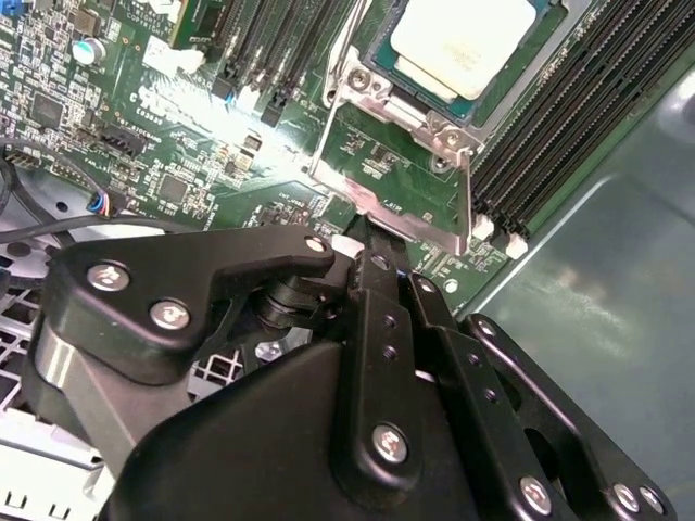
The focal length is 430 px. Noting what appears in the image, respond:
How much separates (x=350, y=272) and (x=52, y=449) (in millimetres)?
155

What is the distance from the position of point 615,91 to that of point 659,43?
22 mm

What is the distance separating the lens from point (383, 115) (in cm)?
17.9

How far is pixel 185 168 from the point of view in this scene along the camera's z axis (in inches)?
7.69

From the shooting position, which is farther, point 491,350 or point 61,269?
point 491,350

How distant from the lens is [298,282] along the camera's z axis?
0.362ft

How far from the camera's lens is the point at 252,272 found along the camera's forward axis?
0.308ft

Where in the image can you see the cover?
(396, 215)

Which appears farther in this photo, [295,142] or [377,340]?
[295,142]

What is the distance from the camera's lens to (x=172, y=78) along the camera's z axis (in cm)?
17.4

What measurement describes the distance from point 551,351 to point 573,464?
9.6 centimetres

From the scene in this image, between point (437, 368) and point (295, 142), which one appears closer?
point (437, 368)

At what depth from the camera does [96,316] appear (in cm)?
6.3

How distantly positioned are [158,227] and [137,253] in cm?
13.6

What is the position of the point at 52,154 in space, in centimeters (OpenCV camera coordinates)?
(-13.1, -4.6, 19.0)

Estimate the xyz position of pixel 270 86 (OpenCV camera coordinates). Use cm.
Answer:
(-2.9, -6.7, 16.8)

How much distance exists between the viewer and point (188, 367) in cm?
7.1

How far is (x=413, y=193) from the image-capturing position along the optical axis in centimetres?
20.2
